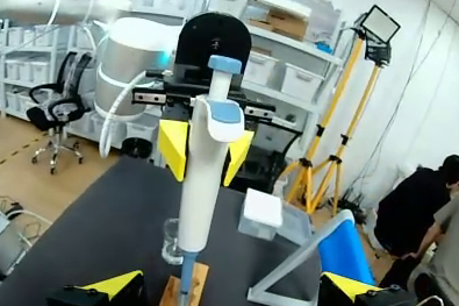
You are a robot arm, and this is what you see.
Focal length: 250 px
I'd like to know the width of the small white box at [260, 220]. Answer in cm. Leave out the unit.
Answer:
10.7
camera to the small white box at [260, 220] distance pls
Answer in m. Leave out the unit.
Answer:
0.629
